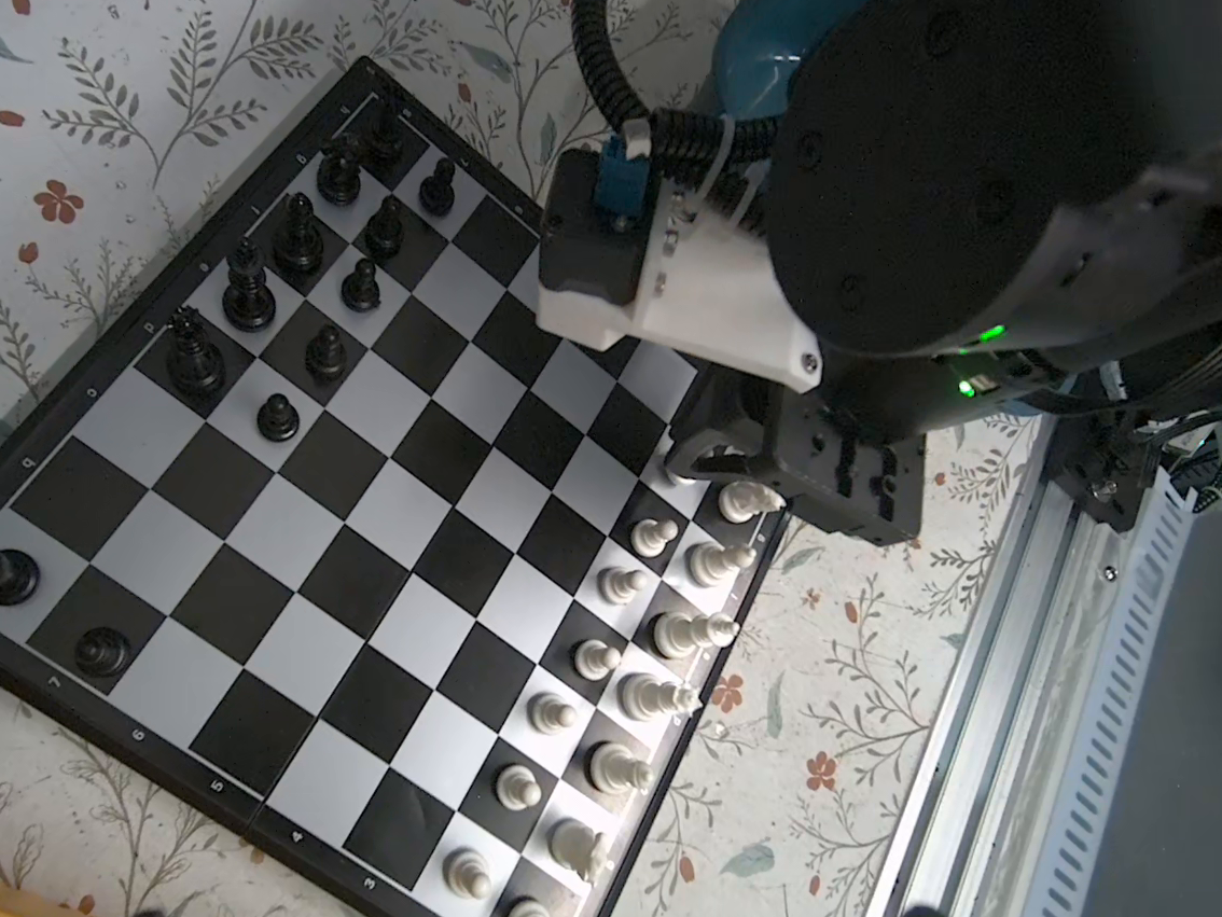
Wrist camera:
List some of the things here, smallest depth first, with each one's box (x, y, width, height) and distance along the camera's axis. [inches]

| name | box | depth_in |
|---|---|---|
| black chess piece | [167, 304, 59, 94] | 10.9 |
| white chess piece | [443, 848, 49, 51] | 11.1 |
| black chess piece | [256, 392, 44, 50] | 11.2 |
| black chess piece | [223, 236, 54, 96] | 11.2 |
| white chess piece | [547, 819, 64, 65] | 11.4 |
| white chess piece | [495, 764, 48, 46] | 11.4 |
| black chess piece | [304, 323, 44, 62] | 11.6 |
| black chess piece | [273, 191, 50, 86] | 11.8 |
| white chess piece | [586, 742, 68, 53] | 11.9 |
| black chess piece | [341, 256, 40, 58] | 11.9 |
| black chess piece | [316, 137, 45, 70] | 12.1 |
| black chess piece | [360, 195, 44, 67] | 12.3 |
| white chess piece | [686, 544, 70, 41] | 13.2 |

